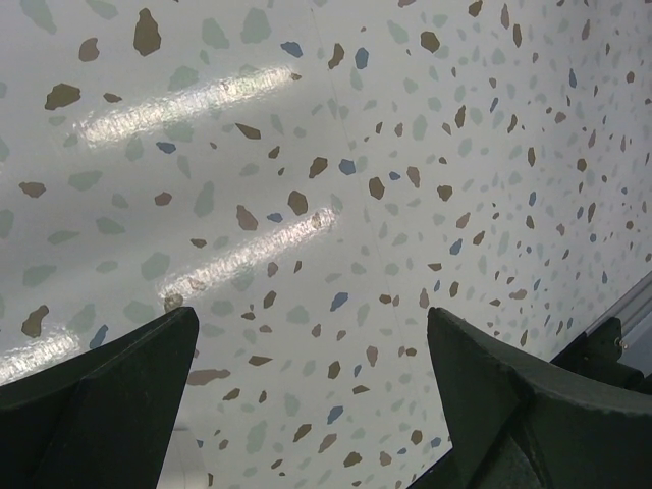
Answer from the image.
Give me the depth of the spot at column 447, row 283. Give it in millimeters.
The depth is 386mm.
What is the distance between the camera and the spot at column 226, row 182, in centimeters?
About 26.3cm.
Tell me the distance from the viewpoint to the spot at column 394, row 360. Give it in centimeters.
Its depth is about 36.8cm.
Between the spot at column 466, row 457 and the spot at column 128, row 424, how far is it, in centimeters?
It's about 8.8cm.
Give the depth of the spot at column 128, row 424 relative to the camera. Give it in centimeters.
It's 9.6cm away.
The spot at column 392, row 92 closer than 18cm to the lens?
No.
